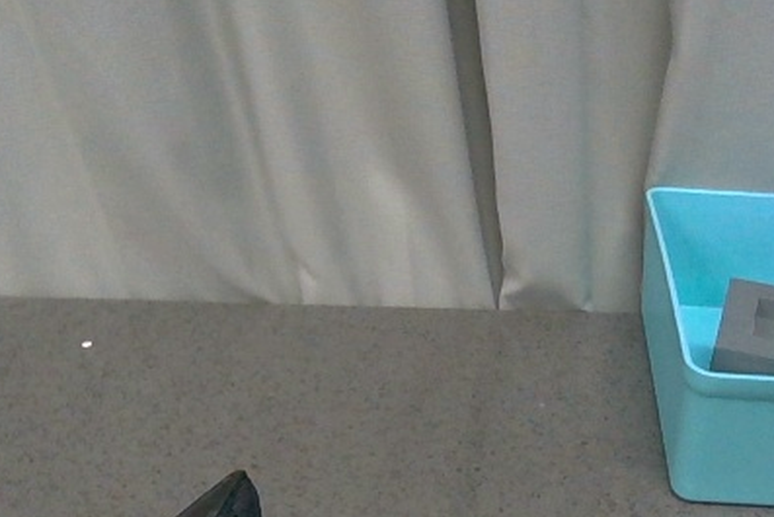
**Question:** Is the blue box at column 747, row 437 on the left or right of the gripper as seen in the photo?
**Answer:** right

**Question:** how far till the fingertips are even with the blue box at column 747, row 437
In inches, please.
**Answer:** 10.5 in

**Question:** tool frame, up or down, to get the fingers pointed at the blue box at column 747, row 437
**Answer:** down

